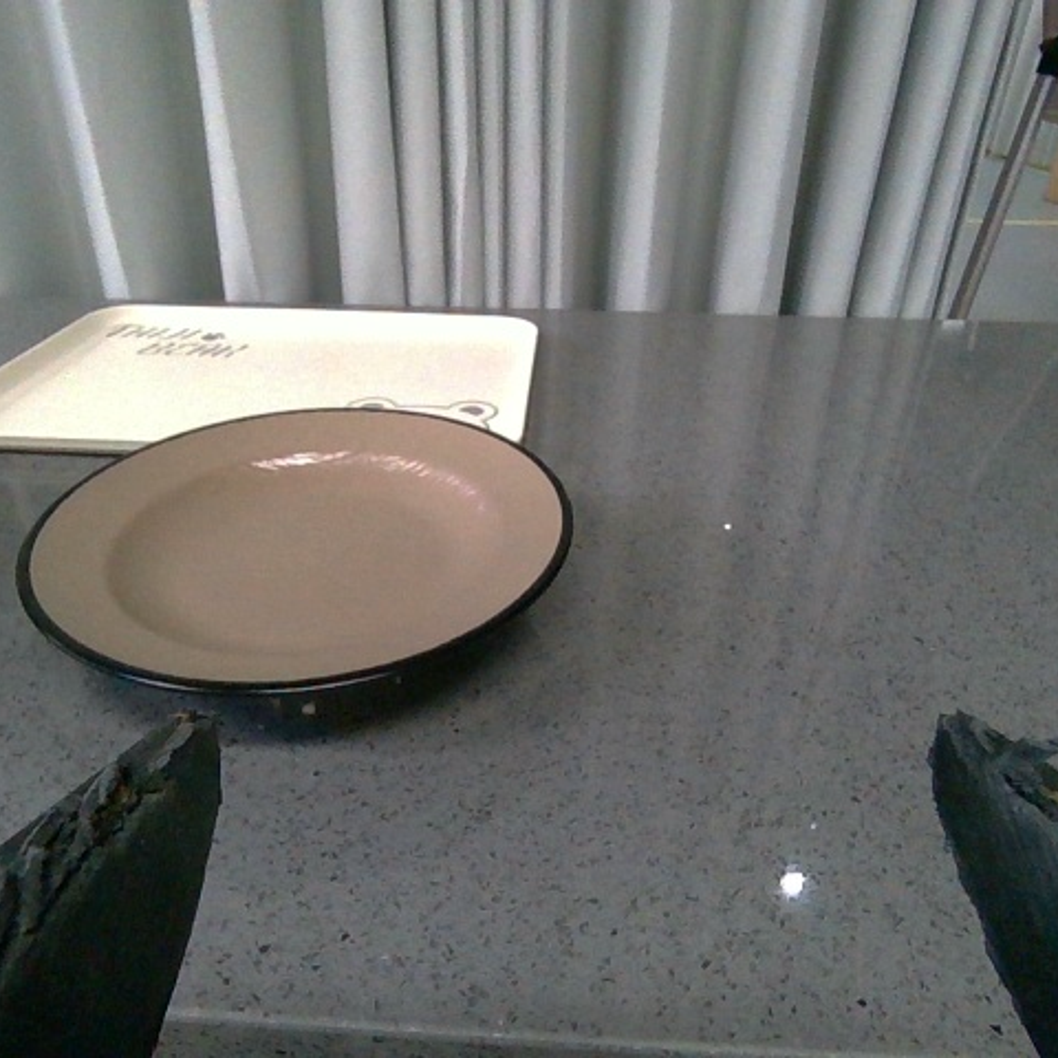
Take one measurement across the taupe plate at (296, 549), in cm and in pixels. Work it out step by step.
True span: about 21.5 cm
Opposite edges: (21, 587), (569, 515)
Span in pixels = sqrt((569 - 21)^2 + (587 - 515)^2) = 553 px
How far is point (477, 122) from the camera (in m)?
0.72
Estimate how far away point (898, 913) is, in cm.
26.0
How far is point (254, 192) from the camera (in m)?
0.77
